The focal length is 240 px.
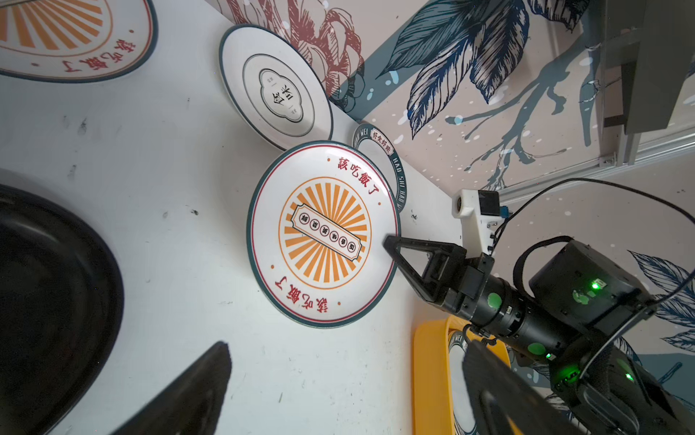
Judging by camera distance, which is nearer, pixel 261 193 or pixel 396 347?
pixel 261 193

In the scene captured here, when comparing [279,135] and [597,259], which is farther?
[279,135]

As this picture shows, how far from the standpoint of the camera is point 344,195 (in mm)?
279

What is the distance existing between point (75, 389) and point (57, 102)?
0.624 feet

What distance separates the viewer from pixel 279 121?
338mm

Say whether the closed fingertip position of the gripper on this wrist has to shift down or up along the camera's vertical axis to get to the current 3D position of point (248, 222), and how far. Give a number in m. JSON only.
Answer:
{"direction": "up", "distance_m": 0.042}

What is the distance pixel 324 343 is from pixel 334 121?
336 mm

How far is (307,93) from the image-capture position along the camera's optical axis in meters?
0.398

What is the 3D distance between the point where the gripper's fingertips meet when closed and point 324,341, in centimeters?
23.2

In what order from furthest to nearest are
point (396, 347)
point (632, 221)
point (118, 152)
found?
1. point (632, 221)
2. point (396, 347)
3. point (118, 152)

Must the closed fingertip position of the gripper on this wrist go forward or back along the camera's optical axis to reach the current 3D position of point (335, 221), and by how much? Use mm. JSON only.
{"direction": "forward", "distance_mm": 174}

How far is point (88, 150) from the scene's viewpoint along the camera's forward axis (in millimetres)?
190

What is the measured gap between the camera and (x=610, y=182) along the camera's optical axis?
24.43 inches

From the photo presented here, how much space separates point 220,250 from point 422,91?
437 millimetres

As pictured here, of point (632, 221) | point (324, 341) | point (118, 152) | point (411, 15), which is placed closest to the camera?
point (118, 152)

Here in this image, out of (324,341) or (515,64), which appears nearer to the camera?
(324,341)

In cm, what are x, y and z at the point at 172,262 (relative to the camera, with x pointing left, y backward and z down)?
(14.9, -21.0, 4.0)

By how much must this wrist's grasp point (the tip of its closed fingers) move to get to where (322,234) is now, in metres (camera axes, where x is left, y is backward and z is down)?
(0.024, -0.164, -0.029)

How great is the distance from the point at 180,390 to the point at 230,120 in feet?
0.919

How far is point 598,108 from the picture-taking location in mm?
516

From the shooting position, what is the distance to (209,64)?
0.287 metres

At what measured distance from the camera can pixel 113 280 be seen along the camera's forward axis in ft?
0.556

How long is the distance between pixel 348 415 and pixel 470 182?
68.9 centimetres

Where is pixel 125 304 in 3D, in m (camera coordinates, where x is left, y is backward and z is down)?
(0.165, -0.183, 0.065)

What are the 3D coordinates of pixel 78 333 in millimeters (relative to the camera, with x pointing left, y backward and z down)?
(170, -154, 72)

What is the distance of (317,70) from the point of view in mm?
418

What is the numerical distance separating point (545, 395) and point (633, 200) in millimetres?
512
